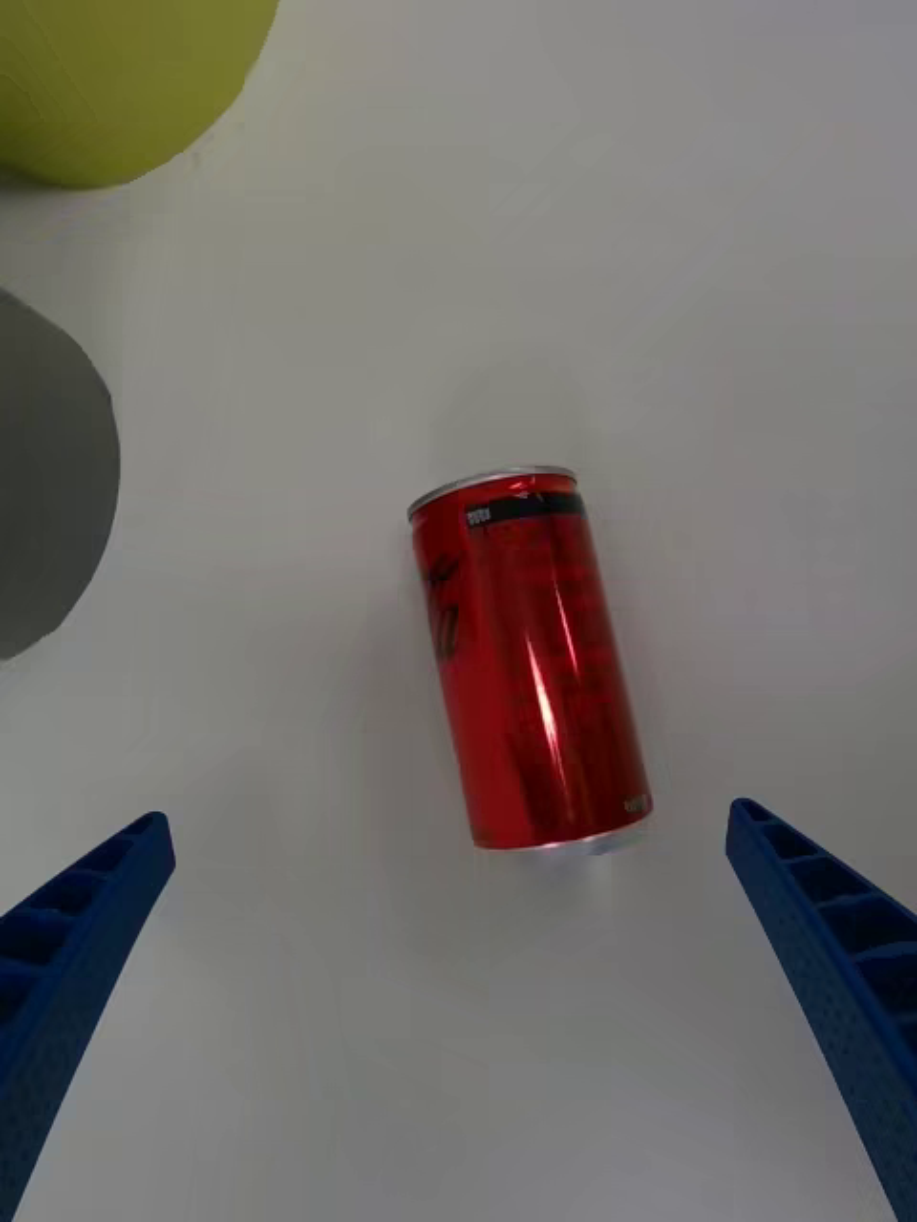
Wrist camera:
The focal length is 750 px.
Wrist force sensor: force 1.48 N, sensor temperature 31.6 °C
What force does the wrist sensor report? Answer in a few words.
1.48 N
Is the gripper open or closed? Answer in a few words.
It is open
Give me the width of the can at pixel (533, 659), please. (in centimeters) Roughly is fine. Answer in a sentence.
My estimate is 5 cm.
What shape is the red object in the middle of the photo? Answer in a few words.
A cylinder
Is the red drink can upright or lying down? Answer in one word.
Lying
